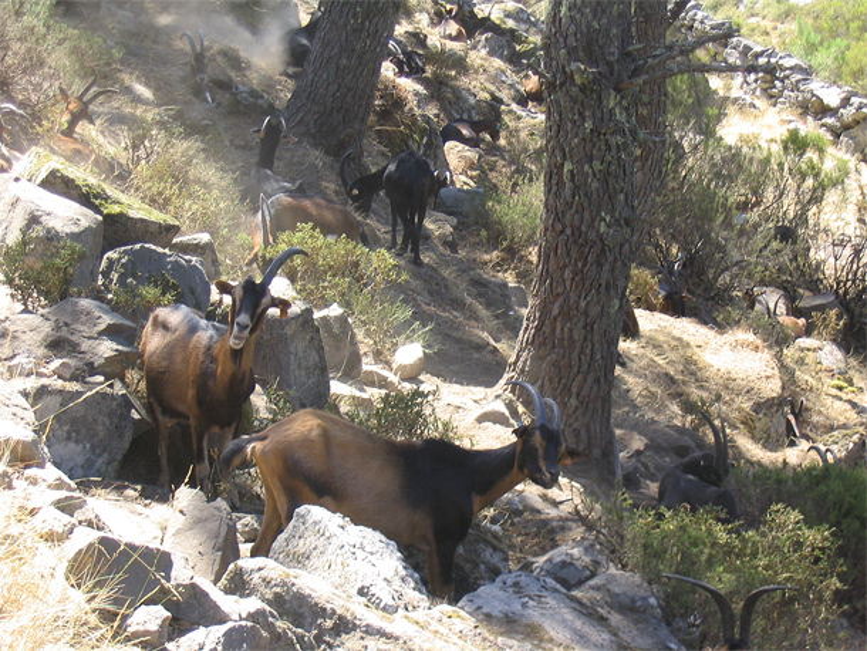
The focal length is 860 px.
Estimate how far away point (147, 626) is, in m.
2.97
